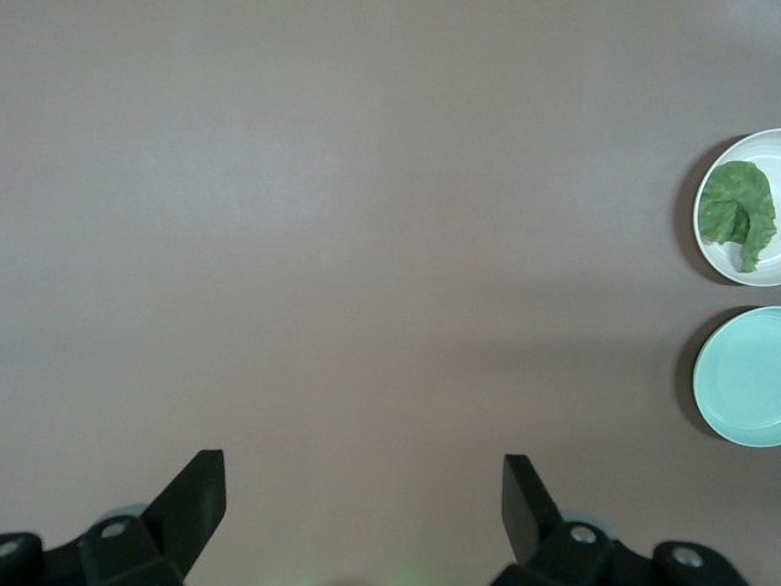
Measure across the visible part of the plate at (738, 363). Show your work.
Real size ≈ 17.5 cm
Edge pixels: (737, 316), (737, 442)
Apparent size = 442 − 316 = 126 px
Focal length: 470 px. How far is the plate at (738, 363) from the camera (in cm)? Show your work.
Depth = focal length × real size ÷ apparent size = 470 × 17.5 ÷ 126 = 65.3 cm
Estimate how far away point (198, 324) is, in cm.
65.7
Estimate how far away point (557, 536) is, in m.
0.105
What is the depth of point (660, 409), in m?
0.668
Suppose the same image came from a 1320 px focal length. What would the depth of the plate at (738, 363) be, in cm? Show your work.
Depth = focal length × real size ÷ apparent size = 1320 × 17.5 ÷ 126 = 183.3 cm
